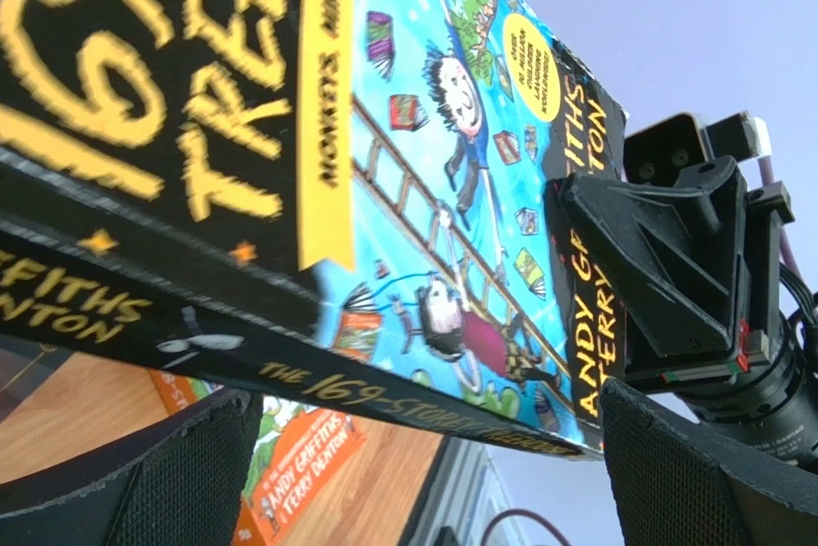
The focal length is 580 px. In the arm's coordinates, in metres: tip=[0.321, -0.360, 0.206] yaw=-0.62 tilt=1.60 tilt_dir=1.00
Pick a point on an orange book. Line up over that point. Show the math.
Orange book: at (310, 439)
Going straight down, the gripper lands at: (427, 393)
Offset right in the picture ~ 0.155 m (measured parallel to the ground, though from here the point appears left of the landing spot)
Offset up in the picture ~ 0.118 m (measured parallel to the ground, though from here the point appears below the landing spot)
Picture right, in the arm's axes = (cos(yaw), sin(yaw)) = (cos(-0.62), sin(-0.62)) = (0.814, -0.581)
Picture up, in the arm's axes = (-sin(yaw), cos(yaw)) = (0.581, 0.814)
Move = offset right * picture right + offset up * picture up = 0.155 * (0.814, -0.581) + 0.118 * (0.581, 0.814) = (0.195, 0.006) m
Goal = tip + move = (0.321, -0.360) + (0.195, 0.006) = (0.516, -0.354) m
Length of the move = sqrt(0.195**2 + 0.006**2) = 0.195 m
Lined up already (within 0.02 m)? 0.195 >= 0.02, so no
